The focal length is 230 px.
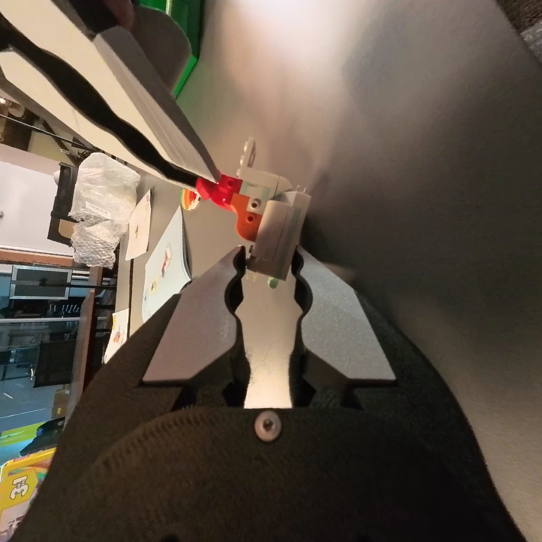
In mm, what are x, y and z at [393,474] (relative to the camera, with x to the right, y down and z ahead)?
(23, 39, 43)

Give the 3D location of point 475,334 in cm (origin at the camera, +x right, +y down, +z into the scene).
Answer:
(7.7, 2.4, 8.5)

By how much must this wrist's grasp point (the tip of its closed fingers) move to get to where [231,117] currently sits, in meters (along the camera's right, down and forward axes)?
(-0.043, -0.151, 0.094)

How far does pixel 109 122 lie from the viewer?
4.44 inches

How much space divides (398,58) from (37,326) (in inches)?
269.27

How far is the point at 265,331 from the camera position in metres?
0.17

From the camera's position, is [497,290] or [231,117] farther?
[231,117]

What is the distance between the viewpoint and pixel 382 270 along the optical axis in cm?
11.3

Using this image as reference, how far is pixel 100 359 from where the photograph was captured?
2497mm

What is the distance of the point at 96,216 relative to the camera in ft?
1.94

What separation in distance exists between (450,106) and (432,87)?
15mm

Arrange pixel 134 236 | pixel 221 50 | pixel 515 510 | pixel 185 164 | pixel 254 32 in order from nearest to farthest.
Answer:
pixel 515 510
pixel 185 164
pixel 254 32
pixel 221 50
pixel 134 236

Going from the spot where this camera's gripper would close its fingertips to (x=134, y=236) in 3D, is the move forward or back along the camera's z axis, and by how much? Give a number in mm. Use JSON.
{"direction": "forward", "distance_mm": 372}

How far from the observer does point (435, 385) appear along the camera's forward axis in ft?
0.20

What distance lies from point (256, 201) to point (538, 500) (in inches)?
6.06

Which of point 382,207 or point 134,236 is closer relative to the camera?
point 382,207

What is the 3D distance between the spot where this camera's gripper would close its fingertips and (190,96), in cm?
34.7

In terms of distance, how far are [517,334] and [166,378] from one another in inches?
4.51

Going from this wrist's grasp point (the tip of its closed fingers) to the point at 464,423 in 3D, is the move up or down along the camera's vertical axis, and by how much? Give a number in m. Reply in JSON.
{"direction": "down", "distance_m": 0.052}

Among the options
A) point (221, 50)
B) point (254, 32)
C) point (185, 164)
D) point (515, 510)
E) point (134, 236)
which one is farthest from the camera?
point (134, 236)

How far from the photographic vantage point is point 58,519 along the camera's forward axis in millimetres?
39

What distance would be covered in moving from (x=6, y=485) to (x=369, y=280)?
49.2 centimetres

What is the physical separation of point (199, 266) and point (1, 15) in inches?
7.81

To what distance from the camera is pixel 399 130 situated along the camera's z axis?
0.11 m

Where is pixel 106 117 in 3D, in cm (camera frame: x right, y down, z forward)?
(-8.2, -7.6, 11.3)

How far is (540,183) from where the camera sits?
0.08 metres

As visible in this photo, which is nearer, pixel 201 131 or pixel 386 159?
pixel 386 159
